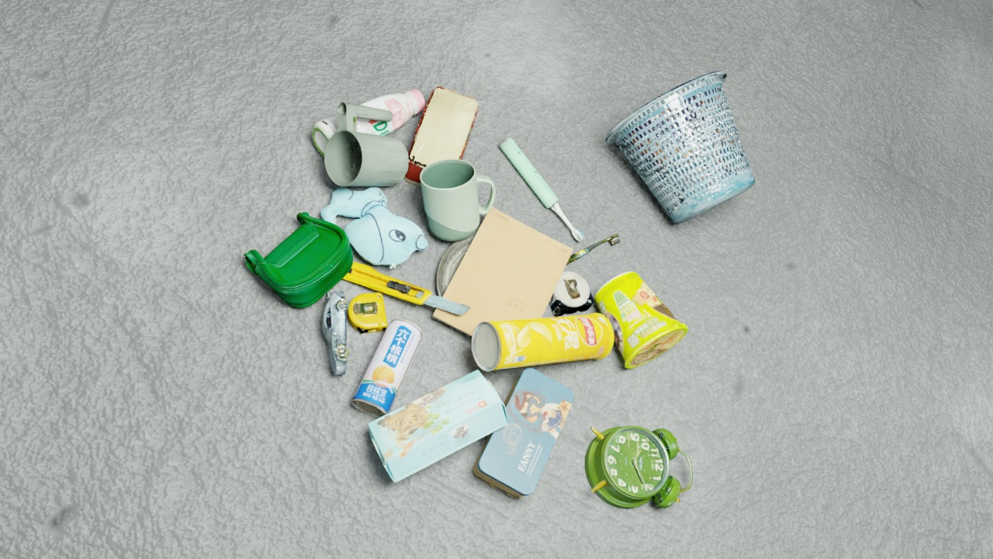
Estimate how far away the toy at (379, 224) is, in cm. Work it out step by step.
Edge pixels: (333, 190), (407, 260)
True span across the line of sight ≈ 15.5 cm
Apparent span = √((407 - 333)² + (260 - 190)²) = 102 px
Focal length ≈ 710 px
Distance from the camera = focal length × true span / apparent span = 710 × 15.5 / 102 = 107.9 cm
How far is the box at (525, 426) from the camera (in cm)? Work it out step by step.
Edge pixels: (553, 379), (498, 489)
True span across the line of sight ≈ 17.3 cm
Apparent span = √((553 - 498)² + (489 - 379)²) = 123 px
Distance from the camera = focal length × true span / apparent span = 710 × 17.3 / 123 = 99.9 cm
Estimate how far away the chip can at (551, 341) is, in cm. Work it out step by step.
Edge pixels: (470, 347), (614, 336)
True span across the line of sight ≈ 20.9 cm
Apparent span = √((614 - 470)² + (347 - 336)²) = 144 px
Distance from the camera = focal length × true span / apparent span = 710 × 20.9 / 144 = 103.0 cm
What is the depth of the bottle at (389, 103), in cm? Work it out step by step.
Edge pixels: (312, 142), (425, 99)
True span across the line of sight ≈ 19.8 cm
Apparent span = √((425 - 312)² + (142 - 99)²) = 121 px
Distance from the camera = focal length × true span / apparent span = 710 × 19.8 / 121 = 116.2 cm
